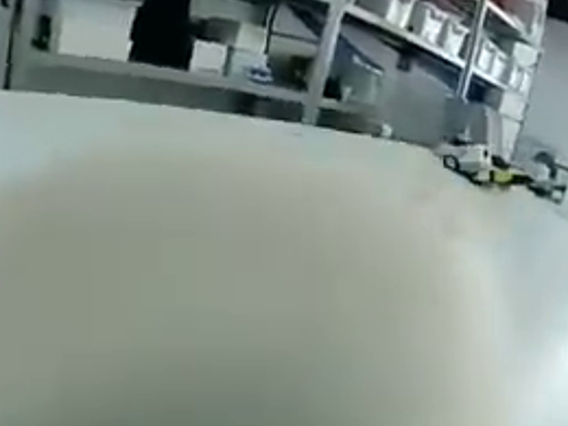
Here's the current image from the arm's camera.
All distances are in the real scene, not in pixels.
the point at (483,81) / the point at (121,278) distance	431 cm
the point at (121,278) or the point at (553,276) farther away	the point at (553,276)
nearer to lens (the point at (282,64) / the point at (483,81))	the point at (282,64)
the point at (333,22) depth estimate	220 cm
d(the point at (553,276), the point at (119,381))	56 cm
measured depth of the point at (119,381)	19 cm
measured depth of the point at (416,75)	366 cm
